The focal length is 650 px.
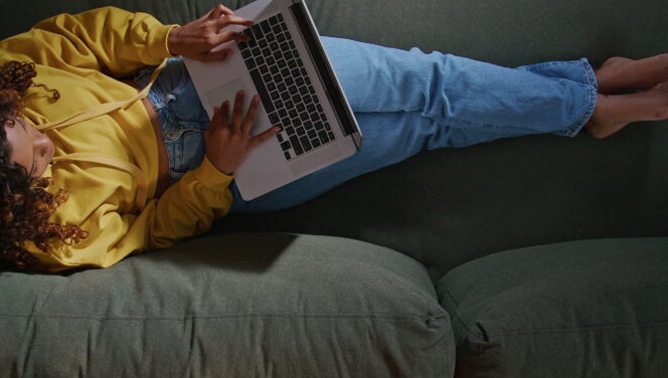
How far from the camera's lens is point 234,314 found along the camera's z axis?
1.11 m

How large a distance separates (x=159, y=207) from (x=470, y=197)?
667mm

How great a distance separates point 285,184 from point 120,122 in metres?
0.35

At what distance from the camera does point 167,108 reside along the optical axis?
4.38 ft

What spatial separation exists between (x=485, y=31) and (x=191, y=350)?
0.92 m

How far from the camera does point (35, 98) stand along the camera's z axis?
3.95 ft

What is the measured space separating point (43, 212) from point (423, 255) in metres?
0.79

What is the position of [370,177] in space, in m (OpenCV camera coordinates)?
(0.08, -0.03, 1.45)

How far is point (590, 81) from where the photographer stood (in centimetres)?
138

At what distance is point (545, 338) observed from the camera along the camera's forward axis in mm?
1096

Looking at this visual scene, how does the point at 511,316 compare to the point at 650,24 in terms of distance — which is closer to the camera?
the point at 511,316

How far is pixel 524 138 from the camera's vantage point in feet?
4.71

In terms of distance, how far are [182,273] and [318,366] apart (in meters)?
0.30

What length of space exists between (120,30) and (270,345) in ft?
2.30

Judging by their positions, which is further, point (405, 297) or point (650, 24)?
point (650, 24)

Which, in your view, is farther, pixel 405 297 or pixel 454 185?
pixel 454 185

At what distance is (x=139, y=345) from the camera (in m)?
1.09

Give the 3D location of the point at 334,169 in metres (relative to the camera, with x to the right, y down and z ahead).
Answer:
(0.00, -0.04, 1.35)

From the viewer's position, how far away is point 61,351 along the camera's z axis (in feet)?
3.53

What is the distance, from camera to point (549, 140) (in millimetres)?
1435

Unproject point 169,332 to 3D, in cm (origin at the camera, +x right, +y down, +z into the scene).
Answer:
(-28, 24, 109)
